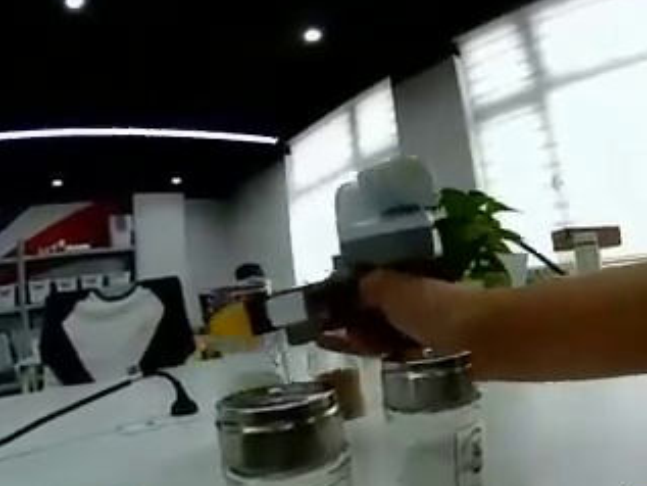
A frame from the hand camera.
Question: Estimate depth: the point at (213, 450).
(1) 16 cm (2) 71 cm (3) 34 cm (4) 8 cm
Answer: (3)

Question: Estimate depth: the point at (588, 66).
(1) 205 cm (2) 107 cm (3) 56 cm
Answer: (1)

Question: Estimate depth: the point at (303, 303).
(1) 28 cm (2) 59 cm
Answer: (1)

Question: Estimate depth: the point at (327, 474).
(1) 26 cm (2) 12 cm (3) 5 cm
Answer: (2)

